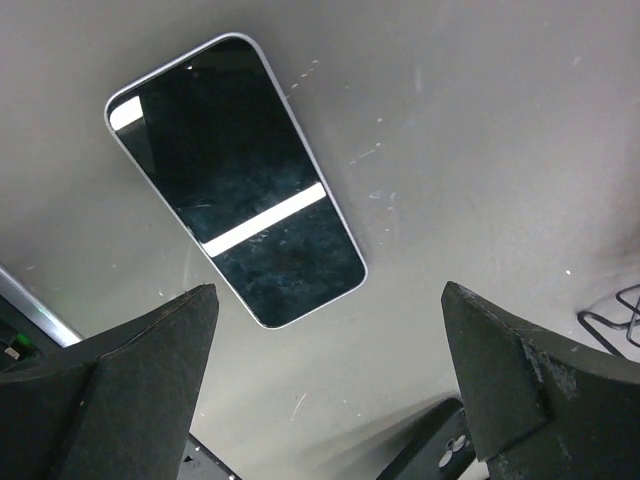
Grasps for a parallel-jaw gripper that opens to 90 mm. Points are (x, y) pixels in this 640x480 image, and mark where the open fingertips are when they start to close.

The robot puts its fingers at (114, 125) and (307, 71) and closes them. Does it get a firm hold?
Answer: No

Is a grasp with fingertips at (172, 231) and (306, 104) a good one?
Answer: Yes

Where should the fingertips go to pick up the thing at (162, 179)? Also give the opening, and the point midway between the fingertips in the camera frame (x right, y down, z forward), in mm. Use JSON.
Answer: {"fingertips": [[179, 246], [335, 161]], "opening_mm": 90, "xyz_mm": [-34, -18, 198]}

